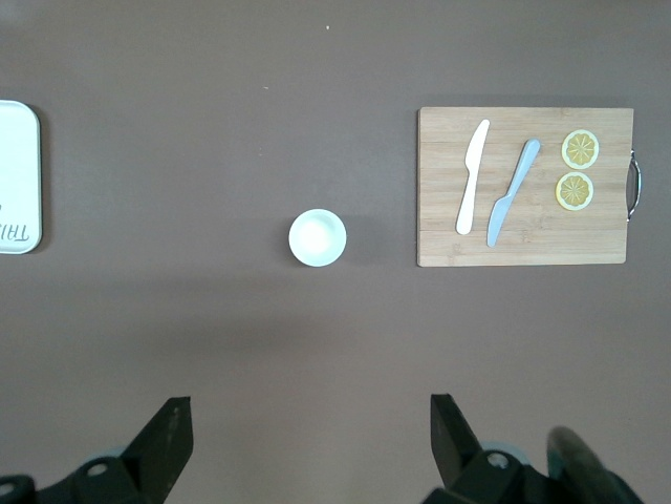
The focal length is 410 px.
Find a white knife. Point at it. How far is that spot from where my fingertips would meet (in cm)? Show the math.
Where the fingertips would meet: pixel (311, 401), depth ≈ 16.4 cm
White knife: pixel (474, 154), depth ≈ 60.3 cm
Ahead = object depth - fingertip depth = 60.3 - 16.4 = 43.9 cm
Right of the fingertips ≈ 21.4 cm
Down from the fingertips ≈ -20.7 cm
Total distance = sqrt(ahead^2 + right^2 + down^2) = sqrt(43.9^2 + 21.4^2 + (-20.7)^2) = 53.0 cm
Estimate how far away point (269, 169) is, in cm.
61.2
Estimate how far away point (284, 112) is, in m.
0.60
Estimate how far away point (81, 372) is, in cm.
62.6
